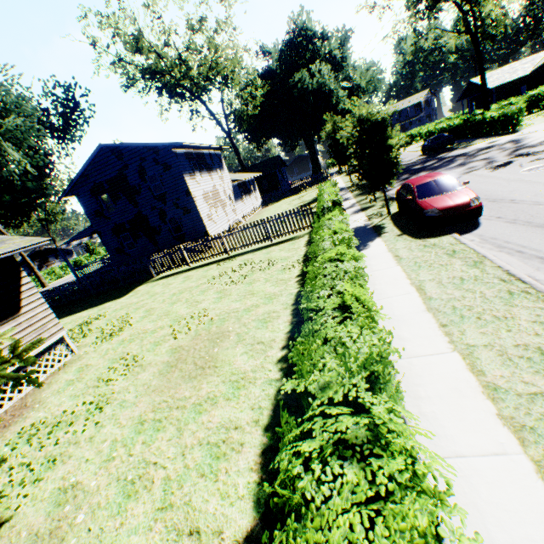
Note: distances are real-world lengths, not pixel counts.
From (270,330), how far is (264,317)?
2.83 feet

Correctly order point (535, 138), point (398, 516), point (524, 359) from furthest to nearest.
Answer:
point (535, 138), point (524, 359), point (398, 516)

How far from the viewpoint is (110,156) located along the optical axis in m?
21.4

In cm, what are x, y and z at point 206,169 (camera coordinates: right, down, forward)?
(-605, -940, 2497)

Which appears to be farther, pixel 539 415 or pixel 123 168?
pixel 123 168

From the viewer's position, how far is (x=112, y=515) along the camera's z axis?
4180 millimetres

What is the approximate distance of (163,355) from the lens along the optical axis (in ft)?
27.5

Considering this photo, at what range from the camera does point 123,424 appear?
605 centimetres

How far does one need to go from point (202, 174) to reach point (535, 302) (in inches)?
936

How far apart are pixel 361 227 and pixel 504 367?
9.99m

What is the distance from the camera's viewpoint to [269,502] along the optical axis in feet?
11.8

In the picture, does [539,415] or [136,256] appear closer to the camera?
[539,415]

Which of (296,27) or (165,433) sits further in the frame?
(296,27)

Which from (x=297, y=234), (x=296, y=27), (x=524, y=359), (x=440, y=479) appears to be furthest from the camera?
(x=296, y=27)

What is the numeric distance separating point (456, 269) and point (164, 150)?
20.7m

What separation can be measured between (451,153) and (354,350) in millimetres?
30174

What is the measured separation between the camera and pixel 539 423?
3.27m

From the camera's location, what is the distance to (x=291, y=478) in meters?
2.38

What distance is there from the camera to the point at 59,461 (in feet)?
18.6

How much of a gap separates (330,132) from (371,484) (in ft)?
105

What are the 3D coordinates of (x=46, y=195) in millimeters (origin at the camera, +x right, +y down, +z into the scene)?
(-21300, -7260, 25672)

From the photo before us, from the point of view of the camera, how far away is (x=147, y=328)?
36.2 ft

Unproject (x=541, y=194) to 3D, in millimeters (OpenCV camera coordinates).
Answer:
(9658, -2783, 9734)
